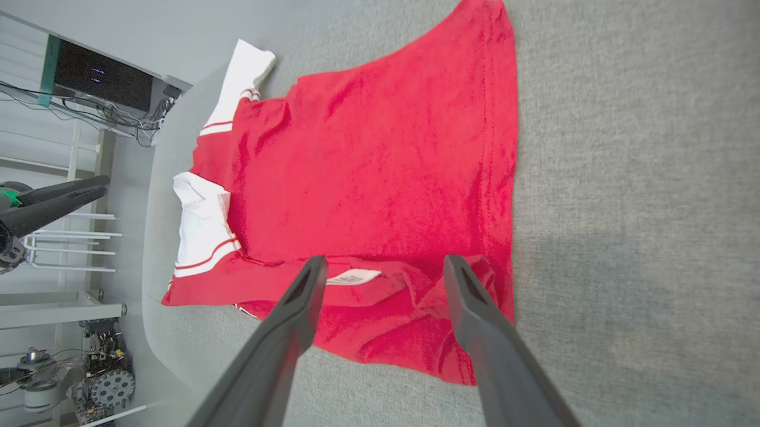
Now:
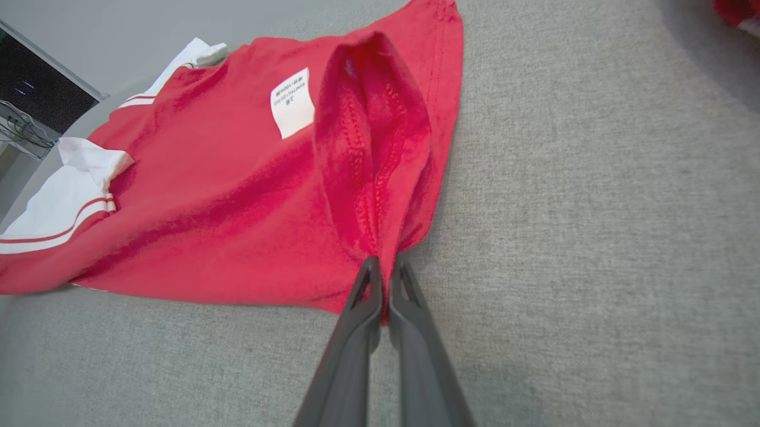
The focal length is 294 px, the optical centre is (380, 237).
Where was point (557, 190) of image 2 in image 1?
[614, 303]
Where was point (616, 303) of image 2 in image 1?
[649, 410]
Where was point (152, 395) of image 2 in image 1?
[311, 399]
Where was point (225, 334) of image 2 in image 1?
[349, 370]
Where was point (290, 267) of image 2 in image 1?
[387, 338]
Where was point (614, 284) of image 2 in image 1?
[650, 395]
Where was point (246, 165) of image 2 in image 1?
[332, 237]
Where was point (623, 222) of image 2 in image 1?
[671, 344]
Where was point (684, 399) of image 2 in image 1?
out of view
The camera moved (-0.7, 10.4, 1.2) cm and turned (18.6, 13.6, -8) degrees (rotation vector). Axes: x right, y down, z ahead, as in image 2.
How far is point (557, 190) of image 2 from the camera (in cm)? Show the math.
Same point in image 1: (614, 303)
Lens distortion: small
With the camera's turn undone = (614, 303) rotated by (-18.6, -13.6, 8) degrees = (523, 425)
Disparity in y = 425 − 190 = 235 px
Pixels from centre = 425 − 237 = 188 px
Depth = (focal length × move down − pixels from centre × move ahead) / disparity = (294 × 10.4 − 188 × 1.2) / 235 = (3057.6 − 225.6) / 235 = 2832 / 235 = 12.1 cm
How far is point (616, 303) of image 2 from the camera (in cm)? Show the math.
Same point in image 1: (649, 410)
Lens distortion: too large to triangulate
Estimated depth ≈ 9.8 cm
